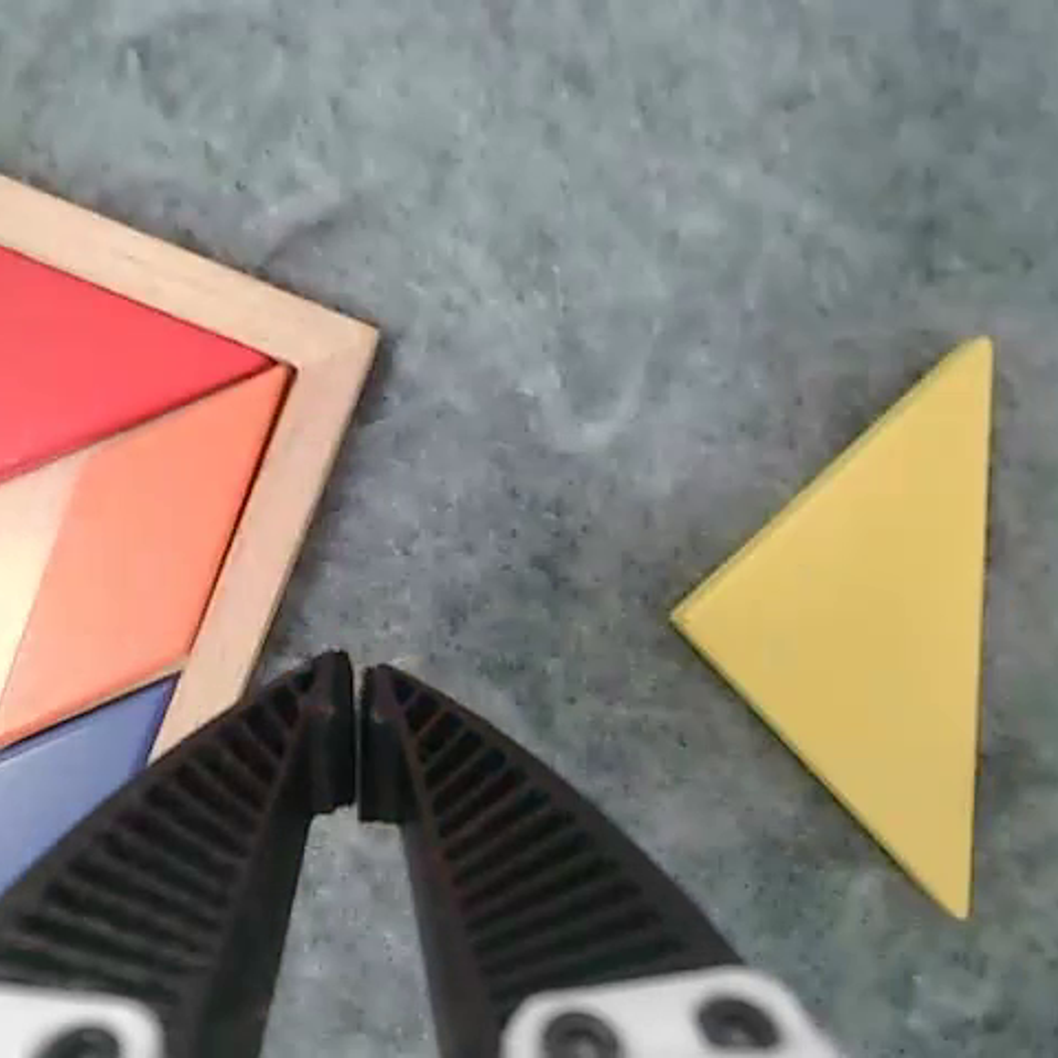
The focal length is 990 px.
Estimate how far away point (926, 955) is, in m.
0.17
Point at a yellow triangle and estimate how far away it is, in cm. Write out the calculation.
Pixel: (873, 618)
Edge pixels: (671, 615), (981, 628)
Apparent size = sqrt((981 - 671)^2 + (628 - 615)^2) = 310 px
Physical size: about 5.1 cm
Depth = focal length * physical size / apparent size = 990 * 5.1 / 310 = 16.3 cm
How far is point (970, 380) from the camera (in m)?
0.16
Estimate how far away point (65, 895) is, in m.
0.09
